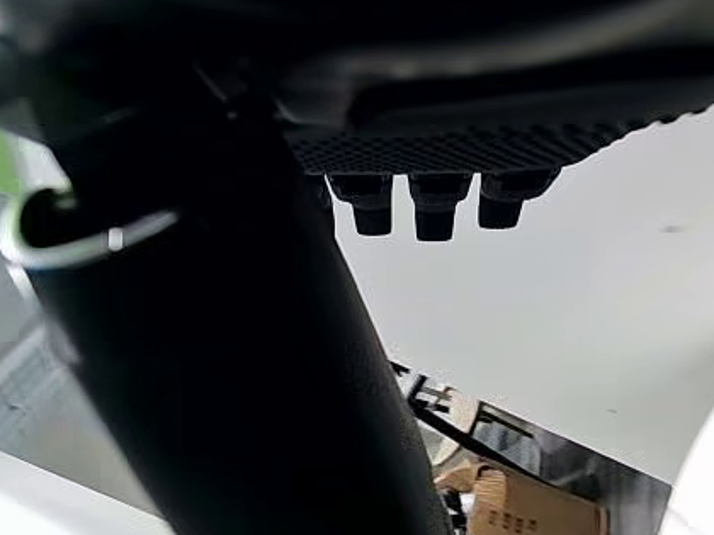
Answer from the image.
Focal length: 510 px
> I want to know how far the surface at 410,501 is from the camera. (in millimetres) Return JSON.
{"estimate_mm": 59}
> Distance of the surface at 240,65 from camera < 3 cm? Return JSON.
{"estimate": false}
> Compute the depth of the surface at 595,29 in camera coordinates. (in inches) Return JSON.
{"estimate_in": 2.0}
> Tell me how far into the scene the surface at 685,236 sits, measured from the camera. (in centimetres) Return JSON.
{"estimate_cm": 61.8}
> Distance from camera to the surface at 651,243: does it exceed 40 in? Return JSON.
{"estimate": false}
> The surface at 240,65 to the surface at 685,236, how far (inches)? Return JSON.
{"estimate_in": 27.8}
